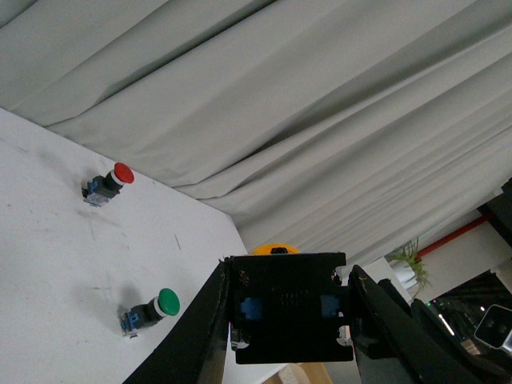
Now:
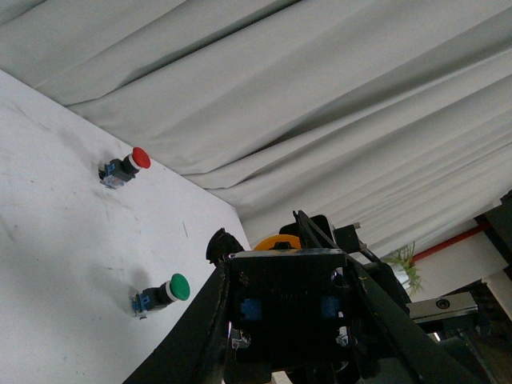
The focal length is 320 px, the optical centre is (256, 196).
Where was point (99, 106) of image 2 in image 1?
[79, 123]
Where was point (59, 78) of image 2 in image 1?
[34, 98]
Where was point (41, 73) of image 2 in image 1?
[14, 94]
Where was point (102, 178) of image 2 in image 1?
[86, 196]
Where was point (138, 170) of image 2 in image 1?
[121, 185]
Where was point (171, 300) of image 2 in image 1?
[161, 316]
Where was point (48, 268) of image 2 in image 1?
[27, 293]
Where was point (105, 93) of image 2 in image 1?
[83, 110]
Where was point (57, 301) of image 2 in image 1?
[37, 326]
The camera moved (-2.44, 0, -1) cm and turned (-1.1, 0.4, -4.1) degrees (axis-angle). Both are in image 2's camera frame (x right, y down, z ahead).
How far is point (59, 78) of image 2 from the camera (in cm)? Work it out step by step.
In image 1: (34, 98)
Lens distortion: small
With the camera's turn undone = (34, 98) rotated by (1.1, -0.4, 4.1) degrees = (37, 75)
Disparity in x = 37 - 59 = -22 px
Pixels from centre = 37 - 256 = -219 px
Depth = (focal length * move right - pixels from centre * move ahead) / disparity = (320 * (-2.44) - (-219) * (-1)) / (-22) = (-780.8 - 219) / (-22) = -999.8 / (-22) = 45.4 cm
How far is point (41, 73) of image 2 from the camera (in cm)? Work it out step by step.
In image 1: (14, 94)
Lens distortion: small
With the camera's turn undone = (14, 94) rotated by (1.1, -0.4, 4.1) degrees = (17, 69)
Disparity in x = 17 - 41 = -24 px
Pixels from centre = 17 - 256 = -239 px
Depth = (focal length * move right - pixels from centre * move ahead) / disparity = (320 * (-2.44) - (-239) * (-1)) / (-24) = (-780.8 - 239) / (-24) = -1019.8 / (-24) = 42.5 cm
